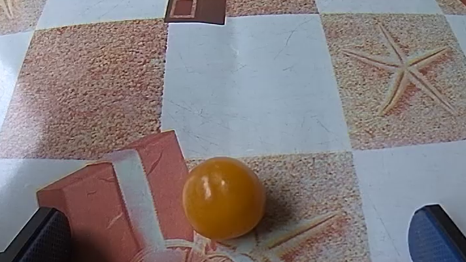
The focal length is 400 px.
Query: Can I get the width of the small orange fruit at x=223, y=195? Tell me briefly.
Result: The breadth of the small orange fruit at x=223, y=195 is about 0.022 m.
